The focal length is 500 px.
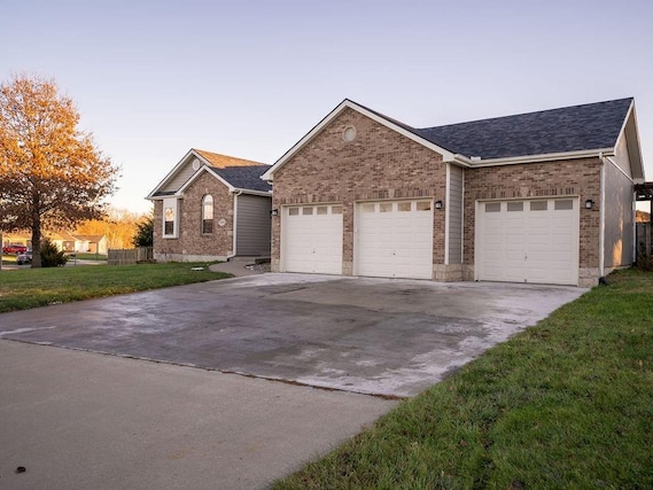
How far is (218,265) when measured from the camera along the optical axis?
21696 mm

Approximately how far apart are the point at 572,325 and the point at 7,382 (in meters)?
8.10

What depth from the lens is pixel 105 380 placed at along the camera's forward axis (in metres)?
5.85

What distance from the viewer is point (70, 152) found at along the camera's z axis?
31660mm

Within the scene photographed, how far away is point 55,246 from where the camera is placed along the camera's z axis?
33226 millimetres

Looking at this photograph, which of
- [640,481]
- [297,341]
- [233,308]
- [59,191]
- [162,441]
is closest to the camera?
[640,481]

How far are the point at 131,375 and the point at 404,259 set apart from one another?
11333mm

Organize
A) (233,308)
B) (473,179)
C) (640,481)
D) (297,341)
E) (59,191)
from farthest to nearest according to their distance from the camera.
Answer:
(59,191) > (473,179) > (233,308) > (297,341) > (640,481)

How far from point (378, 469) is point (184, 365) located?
156 inches

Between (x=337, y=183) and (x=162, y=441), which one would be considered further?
(x=337, y=183)

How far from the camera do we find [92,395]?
17.3 ft

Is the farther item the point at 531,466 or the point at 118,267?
the point at 118,267

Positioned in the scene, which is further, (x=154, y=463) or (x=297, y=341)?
(x=297, y=341)

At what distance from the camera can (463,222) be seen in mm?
15896

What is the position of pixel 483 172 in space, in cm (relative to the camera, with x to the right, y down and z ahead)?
(491, -226, 1564)

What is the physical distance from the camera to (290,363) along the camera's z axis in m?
6.58

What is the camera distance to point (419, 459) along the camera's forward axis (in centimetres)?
346

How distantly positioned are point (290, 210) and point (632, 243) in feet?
45.1

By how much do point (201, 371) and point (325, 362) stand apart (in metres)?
1.60

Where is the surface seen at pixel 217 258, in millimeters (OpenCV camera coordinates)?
(-5473, 690, 24888)

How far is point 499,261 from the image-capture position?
15466 mm

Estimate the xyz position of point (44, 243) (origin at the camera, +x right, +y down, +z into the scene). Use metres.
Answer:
(-18.40, -0.07, 32.16)

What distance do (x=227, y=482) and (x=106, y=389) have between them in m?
2.82
